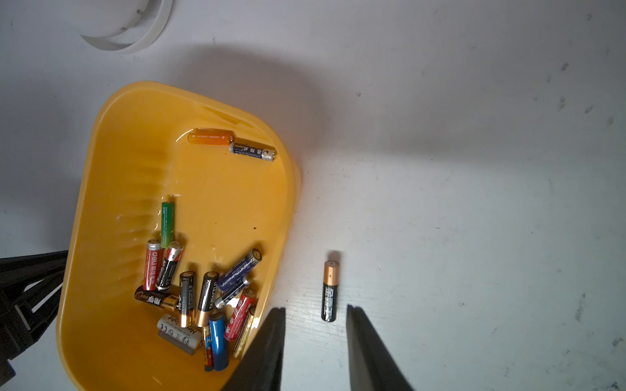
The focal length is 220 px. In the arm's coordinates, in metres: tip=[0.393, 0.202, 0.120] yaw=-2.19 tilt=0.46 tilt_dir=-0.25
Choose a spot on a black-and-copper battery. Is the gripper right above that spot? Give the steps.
Black-and-copper battery: pixel (331, 265)
Spot straight below the gripper: (334, 249)
Gap right in the picture: about -0.002 m
Gap up in the picture: about -0.010 m
Picture right, in the arm's axes = (cos(yaw), sin(yaw)) = (cos(-2.19), sin(-2.19)) = (-0.580, -0.814)
Picture up, in the arm's axes = (-sin(yaw), cos(yaw)) = (0.814, -0.580)
Move = gap right * picture right + gap up * picture up = -0.002 * (-0.580, -0.814) + (-0.010) * (0.814, -0.580) = (-0.007, 0.007) m
Target = tip + move = (0.393, 0.202) + (-0.007, 0.007) = (0.386, 0.209) m
Distance to move = sqrt((-0.007)^2 + 0.007^2) = 0.010 m
Lined up (within 0.02 m)? 0.010 < 0.02, so yes
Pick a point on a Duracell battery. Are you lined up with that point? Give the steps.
Duracell battery: pixel (187, 276)
Spot straight below the gripper: (334, 249)
Gap right in the picture: about -0.144 m
Gap up in the picture: about -0.029 m
Picture right, in the arm's axes = (cos(yaw), sin(yaw)) = (cos(-2.19), sin(-2.19)) = (-0.580, -0.814)
Picture up, in the arm's axes = (-sin(yaw), cos(yaw)) = (0.814, -0.580)
Move = gap right * picture right + gap up * picture up = -0.144 * (-0.580, -0.814) + (-0.029) * (0.814, -0.580) = (0.060, 0.134) m
Target = tip + move = (0.393, 0.202) + (0.060, 0.134) = (0.453, 0.336) m
Distance to move = sqrt(0.060^2 + 0.134^2) = 0.147 m
Lined up (within 0.02 m)? 0.147 >= 0.02, so no
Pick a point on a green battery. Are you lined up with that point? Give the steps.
Green battery: pixel (168, 205)
Spot straight below the gripper: (334, 249)
Gap right in the picture: about -0.165 m
Gap up in the picture: about 0.036 m
Picture right, in the arm's axes = (cos(yaw), sin(yaw)) = (cos(-2.19), sin(-2.19)) = (-0.580, -0.814)
Picture up, in the arm's axes = (-sin(yaw), cos(yaw)) = (0.814, -0.580)
Move = gap right * picture right + gap up * picture up = -0.165 * (-0.580, -0.814) + 0.036 * (0.814, -0.580) = (0.125, 0.113) m
Target = tip + move = (0.393, 0.202) + (0.125, 0.113) = (0.518, 0.315) m
Distance to move = sqrt(0.125^2 + 0.113^2) = 0.169 m
Lined up (within 0.02 m)? 0.169 >= 0.02, so no
